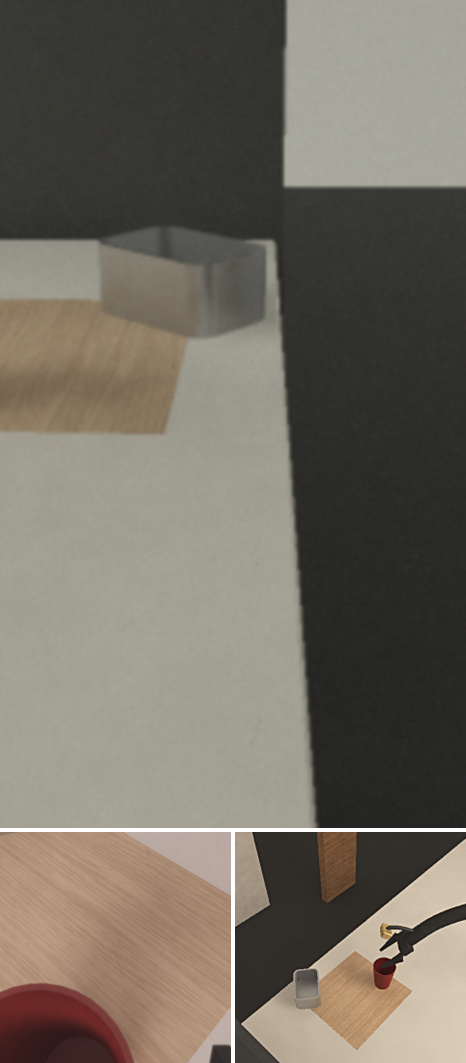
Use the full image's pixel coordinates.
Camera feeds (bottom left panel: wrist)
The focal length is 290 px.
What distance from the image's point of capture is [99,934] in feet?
0.80

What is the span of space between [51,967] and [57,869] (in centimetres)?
9.5

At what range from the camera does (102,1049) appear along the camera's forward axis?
207mm

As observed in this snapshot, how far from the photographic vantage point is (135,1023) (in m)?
0.21

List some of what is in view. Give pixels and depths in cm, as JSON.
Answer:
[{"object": "cup", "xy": [43, 1039], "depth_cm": 18.5}]

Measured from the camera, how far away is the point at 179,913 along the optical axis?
24.4cm

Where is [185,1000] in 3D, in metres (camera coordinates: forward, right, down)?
(0.219, 0.051, 0.038)

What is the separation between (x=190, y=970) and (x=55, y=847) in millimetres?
169

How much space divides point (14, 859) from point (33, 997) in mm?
193

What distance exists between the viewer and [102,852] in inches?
10.69

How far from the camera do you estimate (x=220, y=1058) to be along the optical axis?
9.7 centimetres

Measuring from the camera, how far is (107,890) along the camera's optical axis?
0.843ft

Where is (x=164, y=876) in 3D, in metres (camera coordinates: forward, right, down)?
(0.257, 0.042, -0.061)

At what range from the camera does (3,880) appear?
0.885ft
